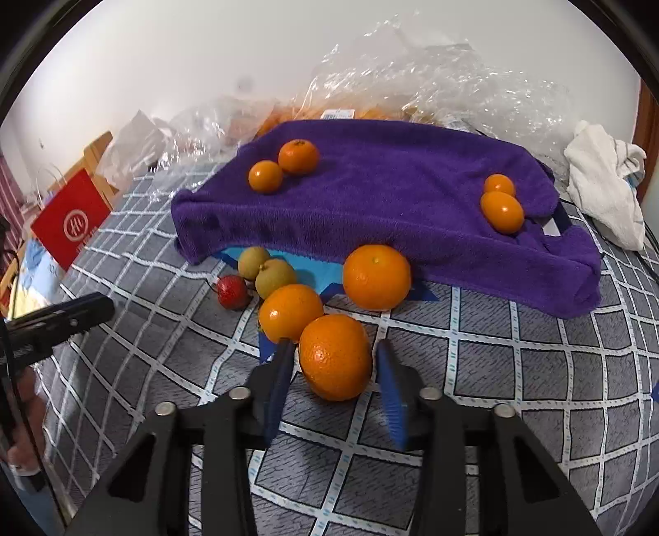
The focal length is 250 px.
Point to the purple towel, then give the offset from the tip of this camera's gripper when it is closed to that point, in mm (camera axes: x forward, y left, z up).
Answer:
(391,206), offset (73, -47, 98)

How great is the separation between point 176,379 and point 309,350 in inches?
3.75

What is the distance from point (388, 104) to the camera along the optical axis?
321mm

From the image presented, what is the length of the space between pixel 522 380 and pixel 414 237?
0.347 feet

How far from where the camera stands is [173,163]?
1.012 feet

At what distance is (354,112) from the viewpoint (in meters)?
0.309

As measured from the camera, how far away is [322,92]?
0.330 meters

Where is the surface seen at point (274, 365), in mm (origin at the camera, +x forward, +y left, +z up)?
(95, 24, -33)

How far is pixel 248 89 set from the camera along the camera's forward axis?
1.294 feet

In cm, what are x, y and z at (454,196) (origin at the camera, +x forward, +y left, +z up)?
(20.1, -10.7, 7.6)

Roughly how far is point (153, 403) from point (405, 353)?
6.14 inches

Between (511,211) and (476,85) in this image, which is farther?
(476,85)

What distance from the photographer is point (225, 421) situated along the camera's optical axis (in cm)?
6.2

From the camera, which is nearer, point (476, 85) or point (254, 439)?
point (254, 439)

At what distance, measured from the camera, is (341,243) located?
6.23 inches

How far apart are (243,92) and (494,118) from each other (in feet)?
1.566

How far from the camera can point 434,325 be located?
14.0cm

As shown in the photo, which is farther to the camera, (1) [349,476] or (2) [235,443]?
(1) [349,476]
